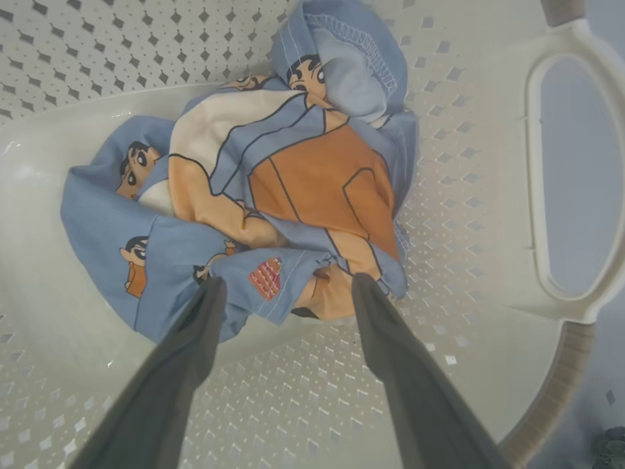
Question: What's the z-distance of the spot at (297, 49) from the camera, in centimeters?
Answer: 16.1 cm or so.

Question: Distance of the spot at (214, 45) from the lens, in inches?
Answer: 6.1 in or so.

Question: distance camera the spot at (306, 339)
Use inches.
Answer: Somewhere near 8.8 in.

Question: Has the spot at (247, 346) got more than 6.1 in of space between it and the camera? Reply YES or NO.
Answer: YES

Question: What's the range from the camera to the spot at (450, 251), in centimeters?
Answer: The camera is 18.8 cm from the spot at (450, 251).

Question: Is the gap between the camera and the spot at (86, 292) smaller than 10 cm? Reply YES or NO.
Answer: NO

